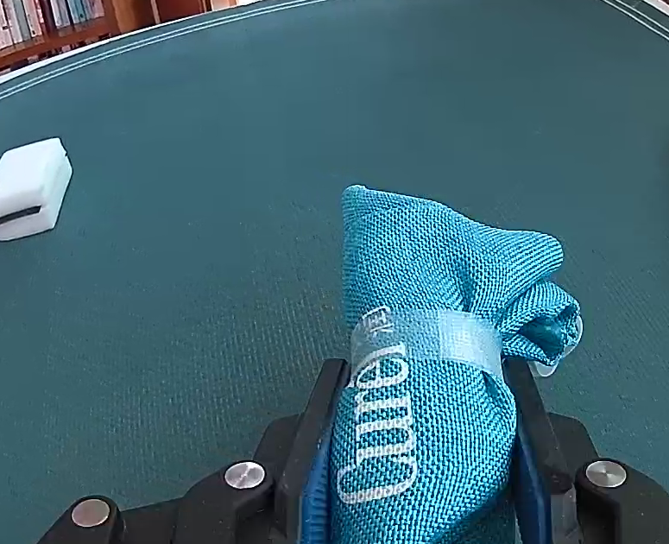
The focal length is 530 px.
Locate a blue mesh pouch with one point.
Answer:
(427, 250)

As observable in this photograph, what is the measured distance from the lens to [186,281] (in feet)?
0.758

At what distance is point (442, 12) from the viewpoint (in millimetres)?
395

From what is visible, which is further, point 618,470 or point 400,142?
point 400,142

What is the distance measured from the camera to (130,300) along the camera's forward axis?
0.227m

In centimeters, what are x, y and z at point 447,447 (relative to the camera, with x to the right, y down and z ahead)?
(1.9, 3.1, 8.8)

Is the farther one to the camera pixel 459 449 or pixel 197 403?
pixel 197 403

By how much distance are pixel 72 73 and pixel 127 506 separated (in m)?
0.384

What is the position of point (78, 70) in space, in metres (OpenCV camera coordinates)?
(-0.235, -0.171, 0.412)

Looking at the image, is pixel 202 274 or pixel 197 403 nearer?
pixel 197 403

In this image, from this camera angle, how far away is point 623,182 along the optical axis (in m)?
0.237

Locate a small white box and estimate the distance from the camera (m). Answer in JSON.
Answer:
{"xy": [26, 190], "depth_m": 0.252}

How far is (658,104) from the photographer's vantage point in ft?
0.925

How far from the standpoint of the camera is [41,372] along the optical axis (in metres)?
0.206

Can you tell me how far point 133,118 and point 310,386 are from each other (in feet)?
0.788

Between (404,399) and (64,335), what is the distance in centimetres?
18.3

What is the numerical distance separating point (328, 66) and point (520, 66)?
0.433ft

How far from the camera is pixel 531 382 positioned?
10.5 cm

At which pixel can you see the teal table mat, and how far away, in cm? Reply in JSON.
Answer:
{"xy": [151, 319], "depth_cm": 21.9}

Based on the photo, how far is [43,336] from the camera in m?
0.219
